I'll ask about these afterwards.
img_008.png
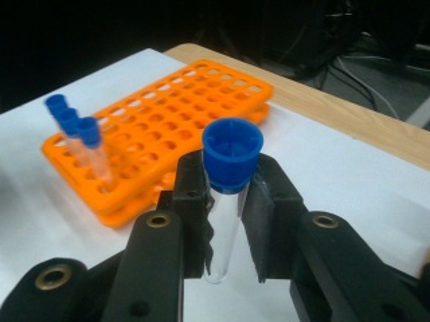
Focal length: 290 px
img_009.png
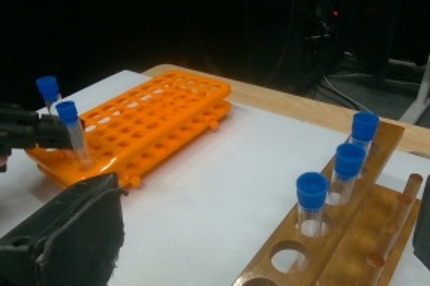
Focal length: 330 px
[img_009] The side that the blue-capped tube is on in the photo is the right.
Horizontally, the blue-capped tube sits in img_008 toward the left.
